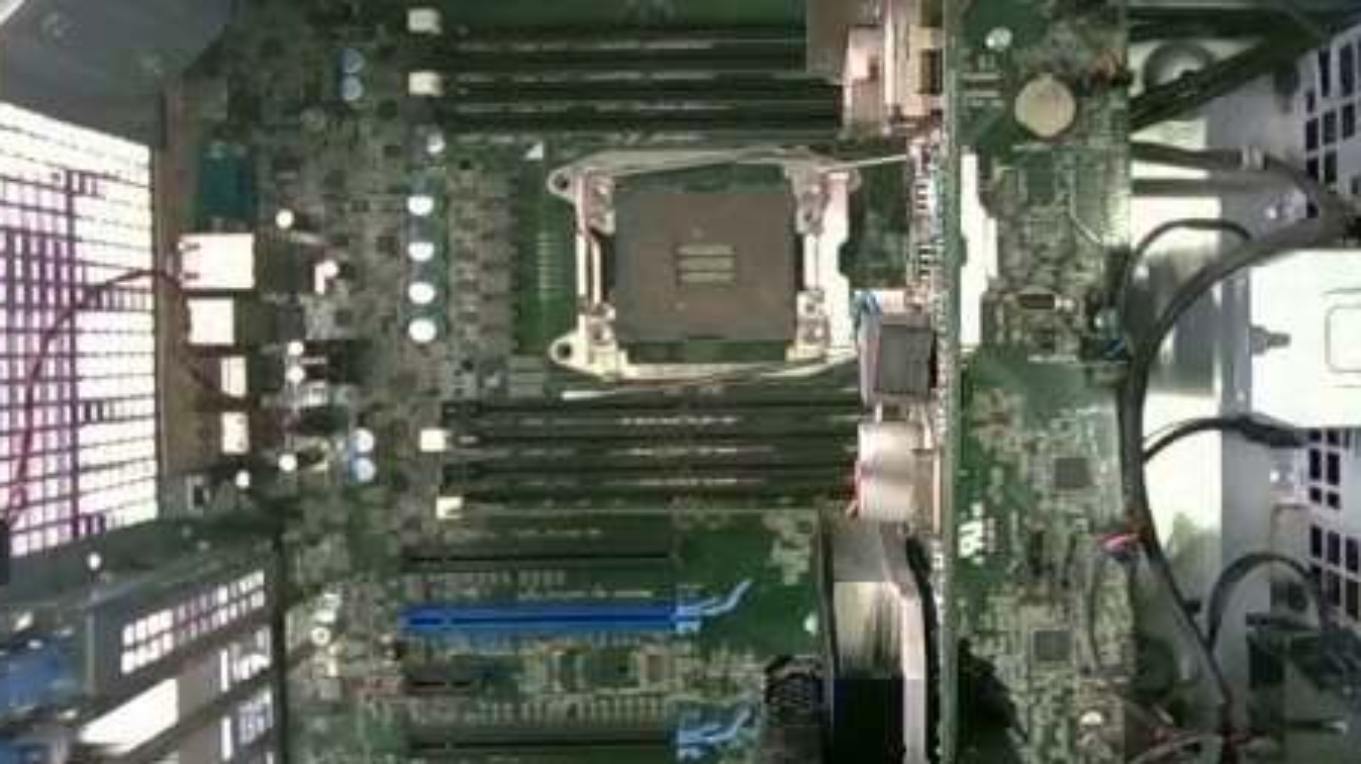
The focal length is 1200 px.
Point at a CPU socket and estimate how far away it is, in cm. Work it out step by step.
Location: (707, 250)
Endpoints: (577, 263), (838, 263)
Apparent size = 838 - 577 = 261 px
True size: about 8.6 cm
Depth = focal length * true size / apparent size = 1200 * 8.6 / 261 = 39.5 cm
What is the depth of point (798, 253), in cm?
39.7
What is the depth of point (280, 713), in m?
0.39
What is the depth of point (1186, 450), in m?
0.41
